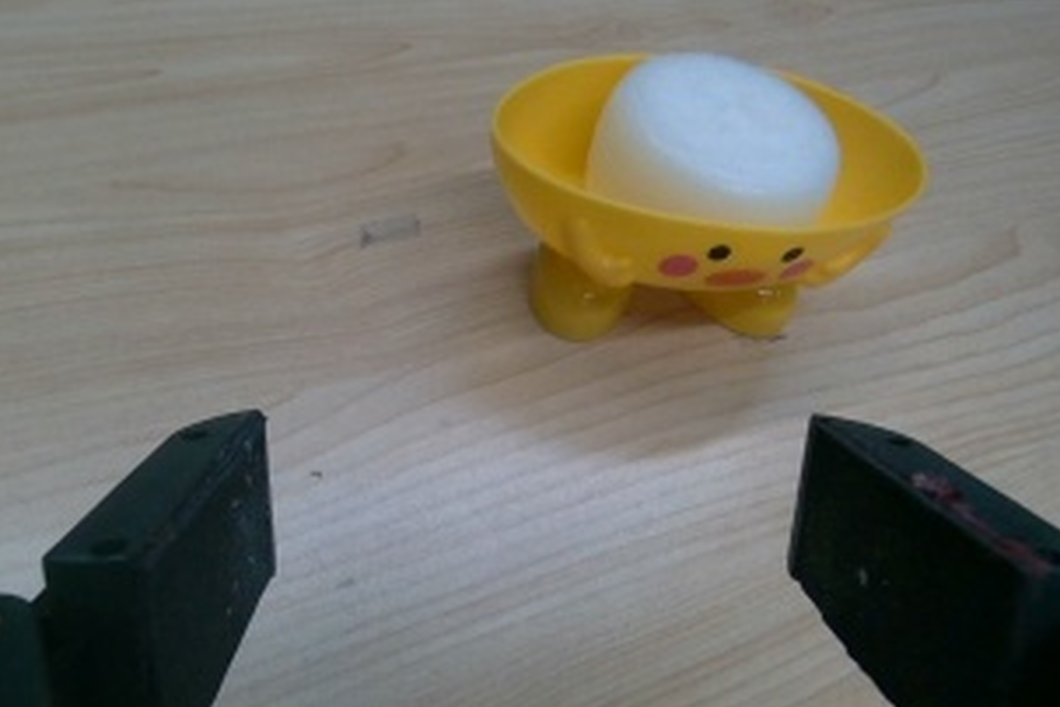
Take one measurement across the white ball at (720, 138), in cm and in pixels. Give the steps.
True size ≈ 6.3 cm
Edge pixels: (601, 114), (838, 162)
Apparent size = √((838 - 601)² + (162 - 114)²) = 242 px
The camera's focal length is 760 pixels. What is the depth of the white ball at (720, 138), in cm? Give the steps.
Depth = focal length × true size / apparent size = 760 × 6.3 / 242 = 19.8 cm
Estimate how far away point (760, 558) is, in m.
0.202
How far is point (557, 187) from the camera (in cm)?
18.7
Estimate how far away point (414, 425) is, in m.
0.209
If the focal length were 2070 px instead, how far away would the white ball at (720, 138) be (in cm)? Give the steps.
Depth = focal length × true size / apparent size = 2070 × 6.3 / 242 = 53.9 cm
